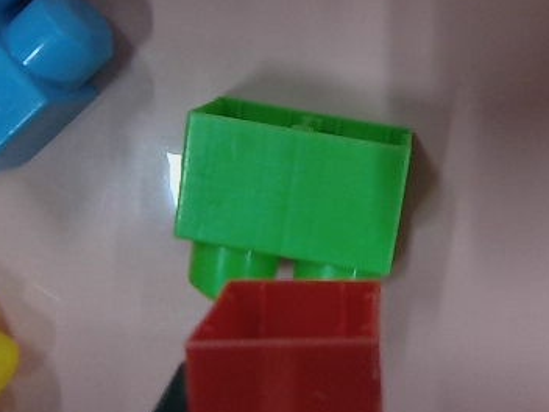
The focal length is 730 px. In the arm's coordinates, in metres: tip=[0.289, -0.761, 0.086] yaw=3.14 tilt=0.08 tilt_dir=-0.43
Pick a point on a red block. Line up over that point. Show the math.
Red block: at (284, 351)
Where the gripper would land: (438, 266)
Gap right in the picture ≈ -0.024 m
Gap up in the picture ≈ 0.022 m (measured parallel to the ground, though from here the point appears below the landing spot)
Picture right, in the arm's axes = (cos(yaw), sin(yaw)) = (cos(3.14), sin(3.14)) = (-1.000, 0.002)
Picture up, in the arm's axes = (-sin(yaw), cos(yaw)) = (-0.002, -1.000)
Move = gap right · picture right + gap up · picture up = -0.024 · (-1.000, 0.002) + 0.022 · (-0.002, -1.000) = (0.024, -0.022) m
New position = tip + move = (0.289, -0.761) + (0.024, -0.022) = (0.313, -0.783) m
Distance to move = √(0.024² + (-0.022)²) = 0.033 m
Lined up before moving (within 0.02 m)? 0.033 ≥ 0.02, so no
